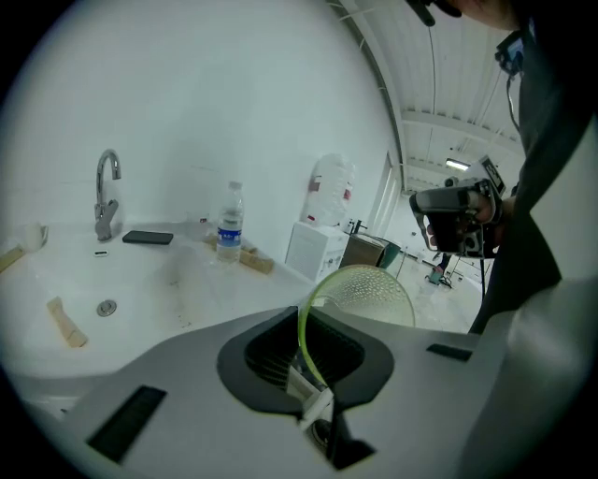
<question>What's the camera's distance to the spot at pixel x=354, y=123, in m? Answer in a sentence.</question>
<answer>Judging by eye, the spot at pixel x=354, y=123 is 1.024 m from the camera.</answer>
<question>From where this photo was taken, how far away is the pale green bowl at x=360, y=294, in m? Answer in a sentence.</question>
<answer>The camera depth at the pale green bowl at x=360, y=294 is 0.127 m.</answer>
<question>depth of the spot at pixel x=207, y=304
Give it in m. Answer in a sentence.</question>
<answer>The spot at pixel x=207, y=304 appears at a camera distance of 0.243 m.</answer>
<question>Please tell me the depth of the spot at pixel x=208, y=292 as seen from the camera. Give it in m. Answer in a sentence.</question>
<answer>Seen from the camera, the spot at pixel x=208, y=292 lies at a depth of 0.270 m.</answer>
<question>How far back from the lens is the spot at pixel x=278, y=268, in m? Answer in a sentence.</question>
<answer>Along the camera's viewing axis, the spot at pixel x=278, y=268 is 0.405 m out.</answer>
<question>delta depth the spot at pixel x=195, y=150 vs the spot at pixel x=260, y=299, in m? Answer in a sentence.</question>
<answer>The spot at pixel x=195, y=150 is farther from the camera than the spot at pixel x=260, y=299 by 0.099 m.</answer>
